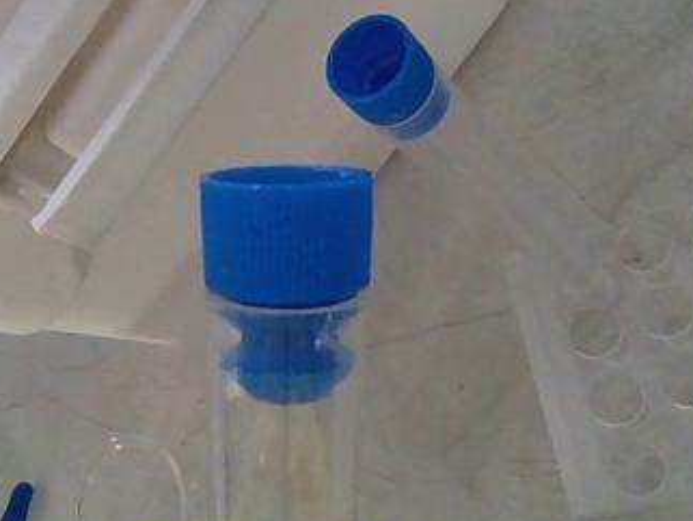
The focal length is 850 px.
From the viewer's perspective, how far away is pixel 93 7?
172 mm

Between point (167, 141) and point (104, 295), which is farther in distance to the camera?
point (104, 295)

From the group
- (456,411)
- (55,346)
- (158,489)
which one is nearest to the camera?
(456,411)

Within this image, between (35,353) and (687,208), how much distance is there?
0.286 m

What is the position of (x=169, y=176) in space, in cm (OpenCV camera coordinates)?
(-4.9, -2.3, 23.3)

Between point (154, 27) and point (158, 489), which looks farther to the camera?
point (158, 489)

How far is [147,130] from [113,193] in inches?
0.61

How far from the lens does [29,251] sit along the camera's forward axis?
0.686 feet

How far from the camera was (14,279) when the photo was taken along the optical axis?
0.215m

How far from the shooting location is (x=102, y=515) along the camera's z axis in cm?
34.8

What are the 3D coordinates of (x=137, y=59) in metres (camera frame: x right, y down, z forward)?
(-0.047, -0.045, 0.186)

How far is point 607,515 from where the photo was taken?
0.256 meters

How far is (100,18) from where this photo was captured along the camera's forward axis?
17.7 centimetres

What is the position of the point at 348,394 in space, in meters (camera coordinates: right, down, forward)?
(0.000, 0.012, 0.079)

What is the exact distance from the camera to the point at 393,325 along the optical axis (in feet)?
1.006

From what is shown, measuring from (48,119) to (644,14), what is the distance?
202mm

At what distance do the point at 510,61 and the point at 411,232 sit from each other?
0.230ft

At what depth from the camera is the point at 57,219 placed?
0.557ft

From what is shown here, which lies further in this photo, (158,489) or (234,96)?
(158,489)

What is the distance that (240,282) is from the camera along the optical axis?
0.072 metres

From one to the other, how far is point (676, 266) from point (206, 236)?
7.46 inches

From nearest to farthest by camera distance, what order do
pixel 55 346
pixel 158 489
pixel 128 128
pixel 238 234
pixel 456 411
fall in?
1. pixel 238 234
2. pixel 128 128
3. pixel 456 411
4. pixel 158 489
5. pixel 55 346
